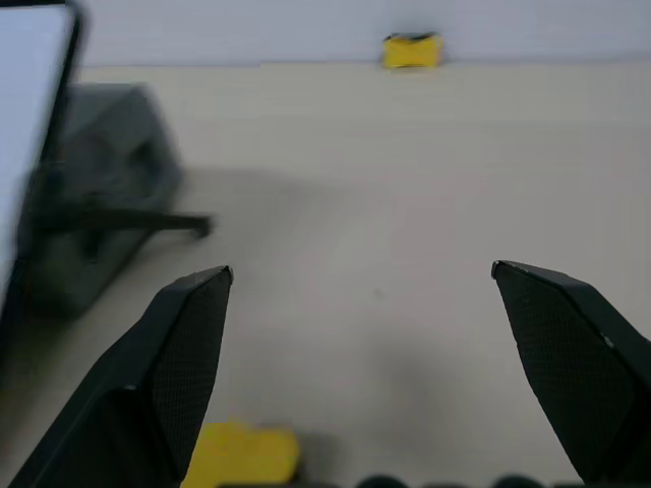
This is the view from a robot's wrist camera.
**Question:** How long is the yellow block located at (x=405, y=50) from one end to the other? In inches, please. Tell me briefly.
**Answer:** Tip to tip, the yellow block located at (x=405, y=50) measures about 2.6 in.

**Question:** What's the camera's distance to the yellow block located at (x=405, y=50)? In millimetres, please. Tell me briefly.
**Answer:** In camera coordinates, the yellow block located at (x=405, y=50) has a depth of 463 mm.

